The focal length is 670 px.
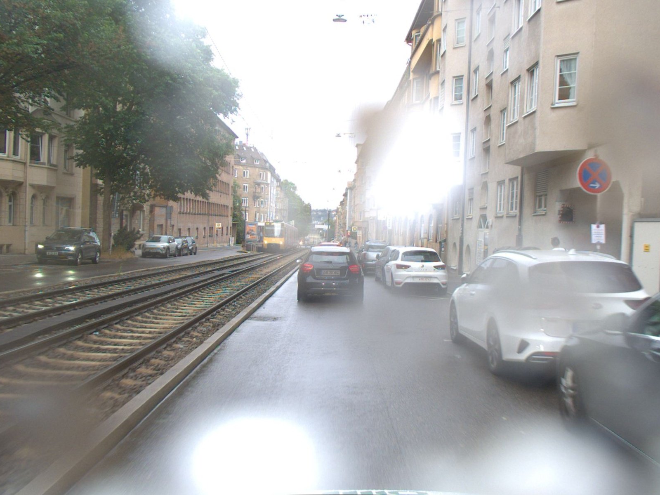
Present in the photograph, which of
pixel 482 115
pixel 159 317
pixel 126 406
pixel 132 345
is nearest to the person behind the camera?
pixel 126 406

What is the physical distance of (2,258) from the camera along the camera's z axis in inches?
1217

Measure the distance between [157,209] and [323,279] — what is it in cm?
5068

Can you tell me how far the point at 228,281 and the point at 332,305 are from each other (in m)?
9.26

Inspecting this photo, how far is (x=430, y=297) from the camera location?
64.8 feet

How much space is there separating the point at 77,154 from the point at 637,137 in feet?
105

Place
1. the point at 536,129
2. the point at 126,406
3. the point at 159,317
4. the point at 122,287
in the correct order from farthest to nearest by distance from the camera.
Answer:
1. the point at 122,287
2. the point at 536,129
3. the point at 159,317
4. the point at 126,406

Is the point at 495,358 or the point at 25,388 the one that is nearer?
the point at 25,388

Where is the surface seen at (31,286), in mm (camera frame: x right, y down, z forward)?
(-8591, 1067, 19328)

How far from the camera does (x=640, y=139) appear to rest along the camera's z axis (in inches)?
680

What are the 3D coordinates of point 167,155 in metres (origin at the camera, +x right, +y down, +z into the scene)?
(-9.32, -5.04, 38.34)

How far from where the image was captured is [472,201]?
103 ft

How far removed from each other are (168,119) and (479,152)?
702 inches

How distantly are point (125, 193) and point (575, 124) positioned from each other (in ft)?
105

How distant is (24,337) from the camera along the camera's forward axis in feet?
32.6

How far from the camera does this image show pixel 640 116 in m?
17.3

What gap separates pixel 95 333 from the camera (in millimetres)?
11298

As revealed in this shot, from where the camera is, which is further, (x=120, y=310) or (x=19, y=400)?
(x=120, y=310)

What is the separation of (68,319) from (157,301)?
3847mm

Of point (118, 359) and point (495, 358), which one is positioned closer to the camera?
point (495, 358)

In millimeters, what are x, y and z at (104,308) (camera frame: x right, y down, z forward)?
(-4609, 1195, 13729)

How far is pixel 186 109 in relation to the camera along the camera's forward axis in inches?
1491

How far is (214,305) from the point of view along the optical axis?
1658cm
